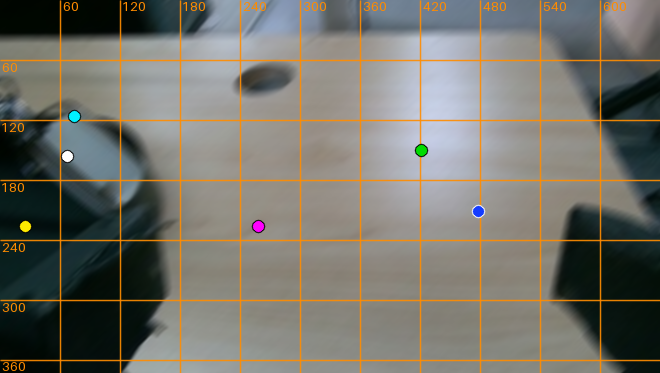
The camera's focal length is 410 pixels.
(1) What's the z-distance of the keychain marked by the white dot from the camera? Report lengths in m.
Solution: About 0.218 m
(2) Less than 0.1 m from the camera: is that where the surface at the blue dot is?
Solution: No
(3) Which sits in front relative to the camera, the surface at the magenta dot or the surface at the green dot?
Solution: The surface at the magenta dot
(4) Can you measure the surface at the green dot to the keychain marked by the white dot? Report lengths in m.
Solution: About 0.210 m
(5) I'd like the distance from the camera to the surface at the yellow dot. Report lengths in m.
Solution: About 0.243 m
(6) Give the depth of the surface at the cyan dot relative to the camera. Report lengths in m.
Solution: About 0.226 m
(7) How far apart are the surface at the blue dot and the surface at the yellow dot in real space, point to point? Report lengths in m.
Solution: About 0.268 m
